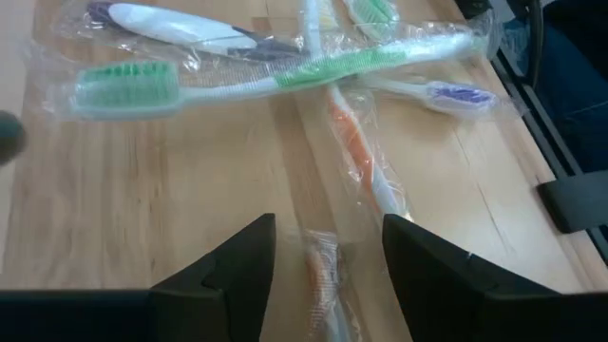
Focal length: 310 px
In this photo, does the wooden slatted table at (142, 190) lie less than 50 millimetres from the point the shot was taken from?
no

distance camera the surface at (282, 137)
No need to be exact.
about 130 millimetres

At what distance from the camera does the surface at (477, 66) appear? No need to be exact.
about 183 millimetres

